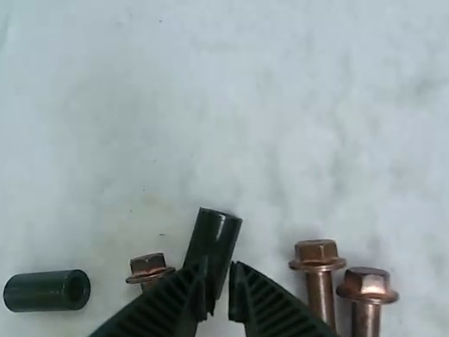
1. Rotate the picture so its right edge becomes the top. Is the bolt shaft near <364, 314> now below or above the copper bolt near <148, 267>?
Above
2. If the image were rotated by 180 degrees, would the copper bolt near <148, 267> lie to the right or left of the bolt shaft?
Right
